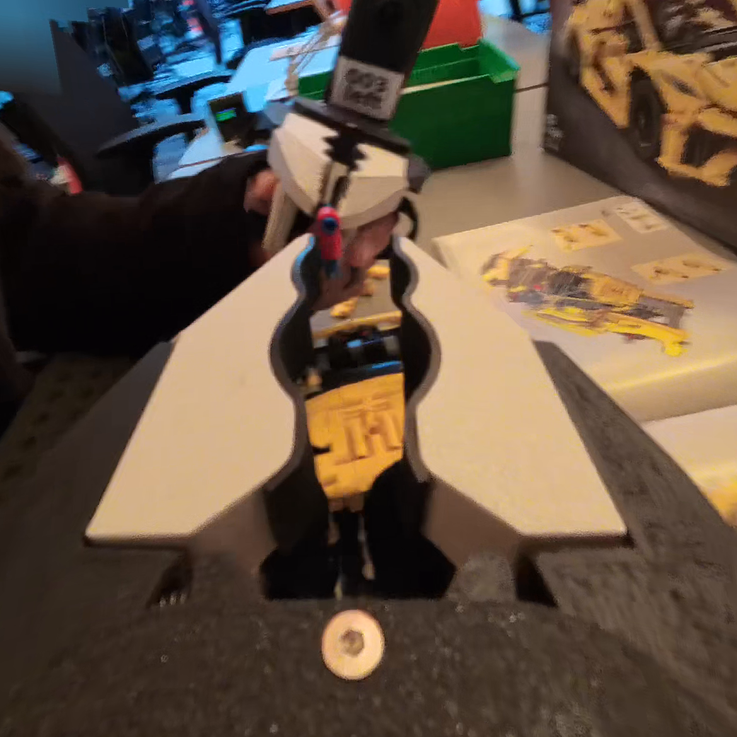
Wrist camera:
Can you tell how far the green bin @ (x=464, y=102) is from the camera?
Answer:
about 0.540 metres
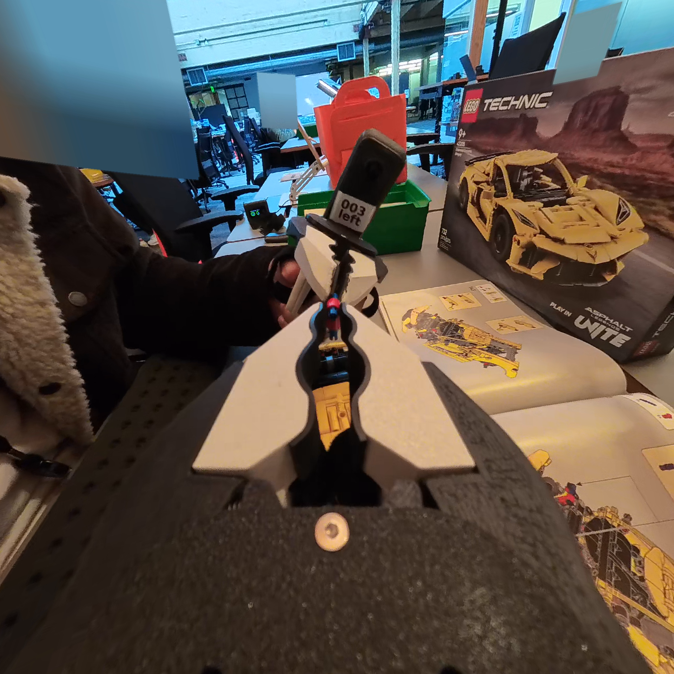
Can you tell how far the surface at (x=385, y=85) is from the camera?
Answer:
about 0.896 metres
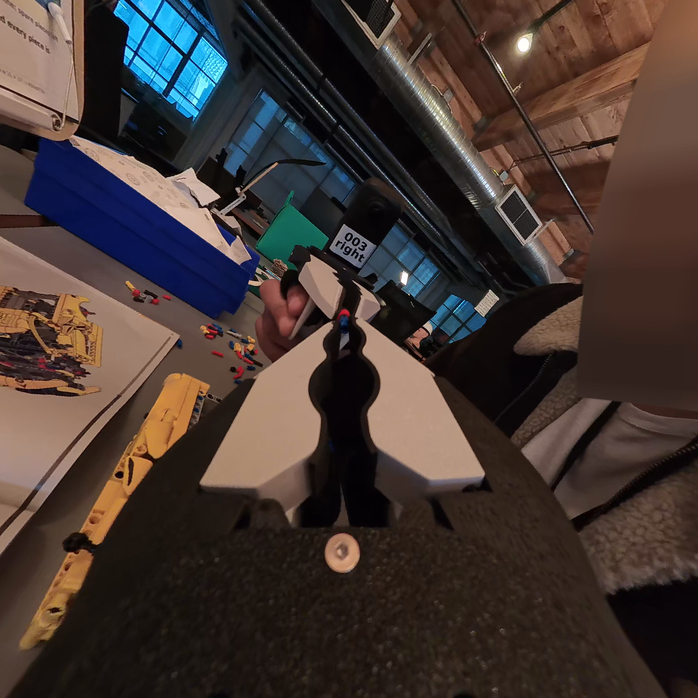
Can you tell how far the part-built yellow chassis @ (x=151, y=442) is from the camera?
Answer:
about 0.180 metres
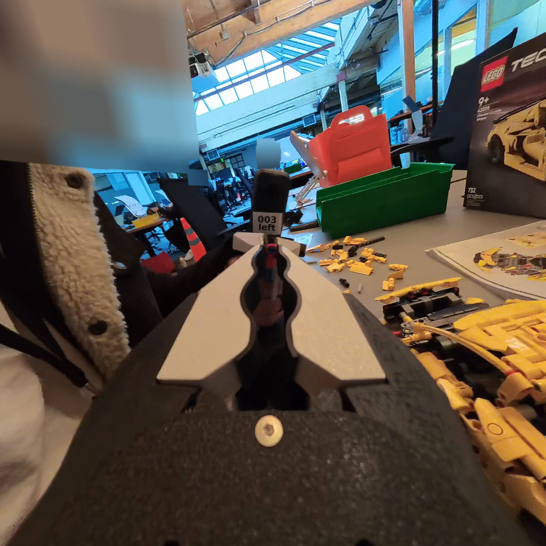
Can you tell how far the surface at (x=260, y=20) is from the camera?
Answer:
about 3.797 metres
